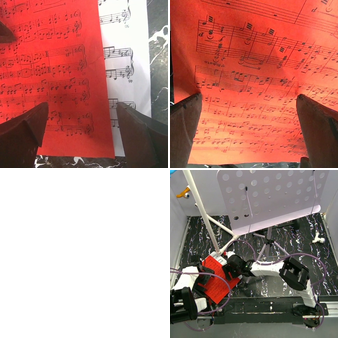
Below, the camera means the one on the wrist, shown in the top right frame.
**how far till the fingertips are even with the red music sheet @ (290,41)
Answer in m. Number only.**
0.01

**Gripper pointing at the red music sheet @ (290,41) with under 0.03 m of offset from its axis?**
No

